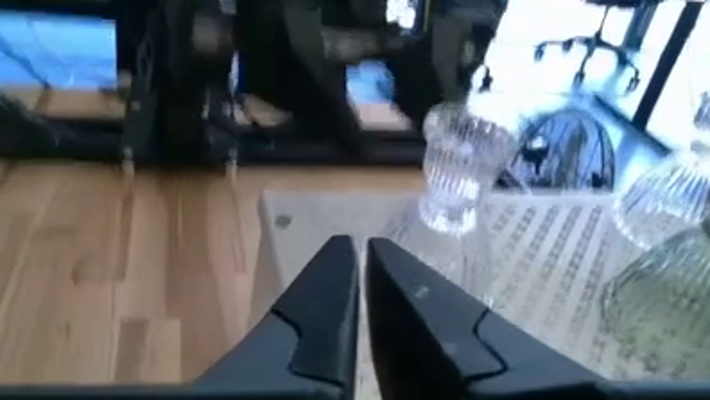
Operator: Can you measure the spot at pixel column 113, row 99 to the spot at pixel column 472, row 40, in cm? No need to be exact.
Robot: Around 53cm, point to point.
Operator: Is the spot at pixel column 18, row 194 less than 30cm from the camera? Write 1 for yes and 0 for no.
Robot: 0
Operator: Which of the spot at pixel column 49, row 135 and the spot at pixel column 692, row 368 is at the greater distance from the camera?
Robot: The spot at pixel column 49, row 135 lies farther out.
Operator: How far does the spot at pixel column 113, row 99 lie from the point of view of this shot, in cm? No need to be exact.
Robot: Maybe 70cm.
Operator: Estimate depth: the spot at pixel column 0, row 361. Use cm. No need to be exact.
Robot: Depth: 38cm.
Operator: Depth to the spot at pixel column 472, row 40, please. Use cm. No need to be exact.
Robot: 32cm from the camera.
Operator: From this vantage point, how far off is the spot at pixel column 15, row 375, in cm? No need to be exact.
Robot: It's about 38cm away.
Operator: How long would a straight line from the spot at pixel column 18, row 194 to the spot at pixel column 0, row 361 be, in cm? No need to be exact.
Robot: About 20cm.
